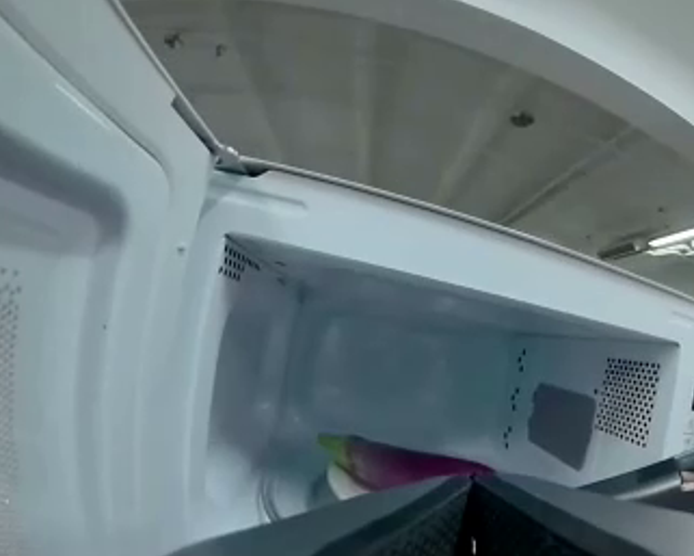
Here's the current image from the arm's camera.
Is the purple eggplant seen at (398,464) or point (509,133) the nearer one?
Of the purple eggplant seen at (398,464) and point (509,133), nearest the camera position is the purple eggplant seen at (398,464).

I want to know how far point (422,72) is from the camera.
Point (422,72) sits 8.1 ft from the camera.

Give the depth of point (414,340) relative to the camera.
The z-distance from the camera to point (414,340) is 1.3 ft.

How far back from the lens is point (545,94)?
Seen from the camera, point (545,94) lies at a depth of 6.8 ft.

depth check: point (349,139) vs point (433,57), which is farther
Between point (433,57) and point (349,139), the one that lies farther from the camera is point (349,139).

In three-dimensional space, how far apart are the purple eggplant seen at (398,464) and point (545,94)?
Measured point to point, the purple eggplant seen at (398,464) and point (545,94) are 9.4 ft apart.

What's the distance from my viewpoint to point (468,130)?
In this image, the depth of point (468,130) is roughly 9.5 ft.

